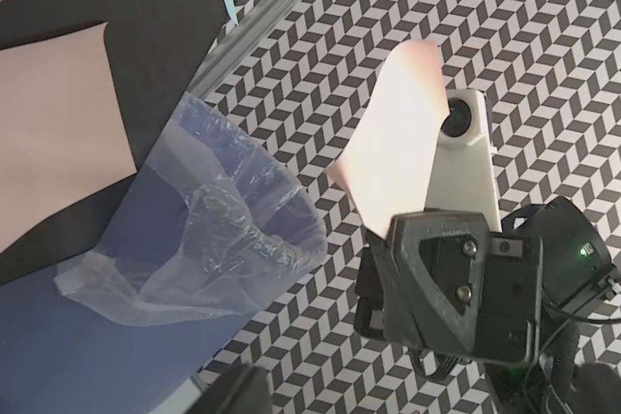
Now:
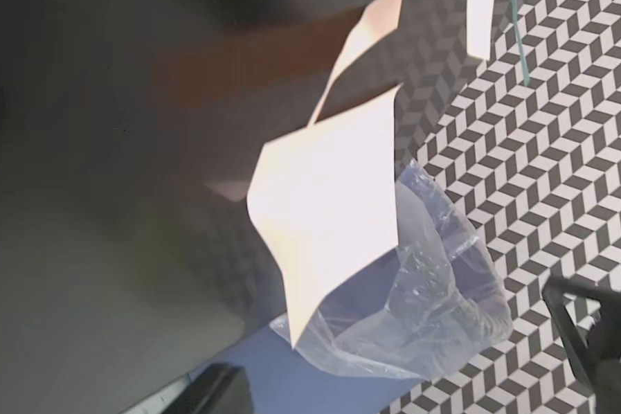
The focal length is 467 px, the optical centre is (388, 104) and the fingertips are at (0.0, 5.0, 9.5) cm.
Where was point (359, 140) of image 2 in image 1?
[63, 73]
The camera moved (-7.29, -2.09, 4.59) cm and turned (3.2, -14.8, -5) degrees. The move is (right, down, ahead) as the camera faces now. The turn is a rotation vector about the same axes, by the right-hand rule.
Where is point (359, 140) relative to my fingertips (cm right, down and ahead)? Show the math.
In image 1: (63, 73)
Lens distortion: small
With the camera's turn undone = (63, 73) rotated by (-3.2, 14.8, 5) degrees = (221, 82)
Parallax in x = 221 - 359 = -138 px
Pixels from centre = 221 - 388 = -167 px
Depth = (focal length * move right - pixels from centre * move ahead) / parallax = (467 * (-7.29) - (-167) * 4.59) / (-138) = (-3404.43 - (-766.53)) / (-138) = -2637.9 / (-138) = 19.1 cm
Right of the camera = (x - centre x) * depth / focal length = (359 - 388) * 19.1 / 467 = -1.2 cm
Down from the camera = (y - centre y) * depth / focal length = (140 - 104) * 19.1 / 467 = 1.5 cm
Offset = (right, down, depth) - fingertips = (-1.2, 1.5, 19.1) - (0.0, 5.0, 9.5) = (-1.2, -3.5, 9.6) cm
Between the fingers? no
